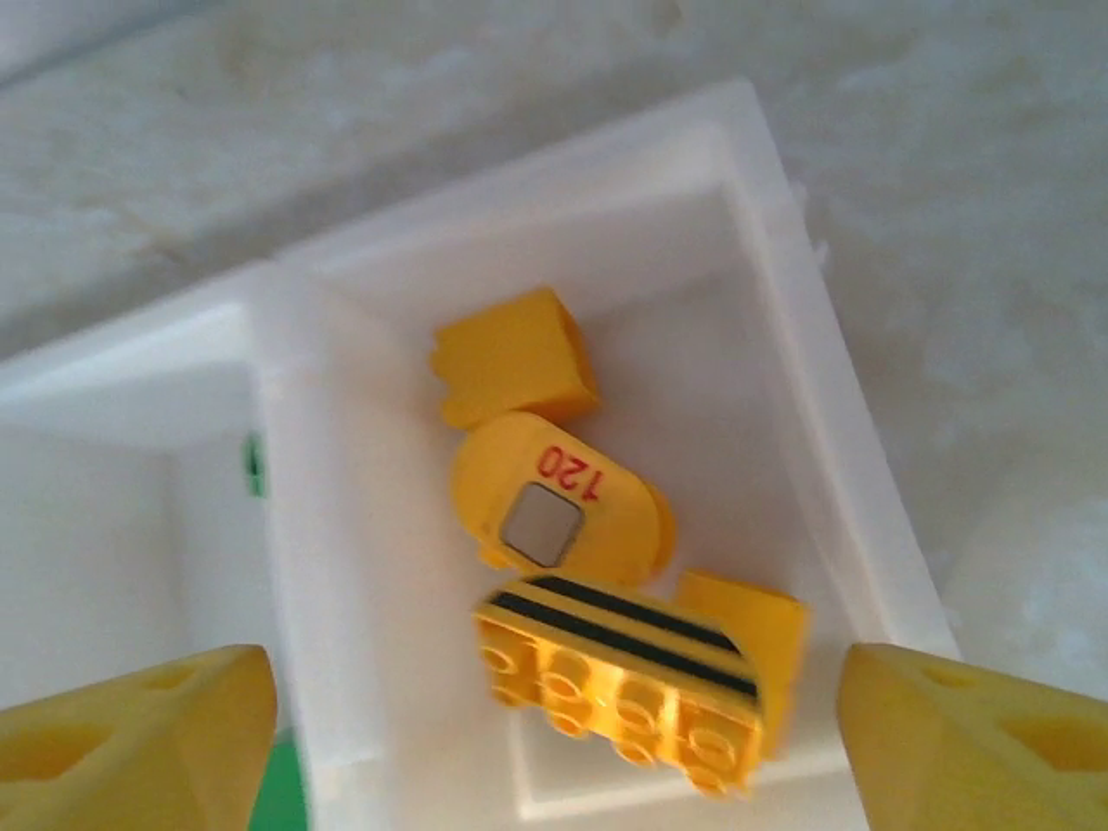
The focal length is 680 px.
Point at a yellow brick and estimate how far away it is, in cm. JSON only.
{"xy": [516, 355], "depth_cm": 19.6}
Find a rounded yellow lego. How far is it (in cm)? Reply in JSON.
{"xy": [544, 502], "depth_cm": 18.5}
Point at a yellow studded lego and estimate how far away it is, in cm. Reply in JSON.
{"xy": [625, 667], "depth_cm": 13.8}
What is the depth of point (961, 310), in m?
0.20
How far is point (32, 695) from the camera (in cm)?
19.1
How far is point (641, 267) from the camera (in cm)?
19.9
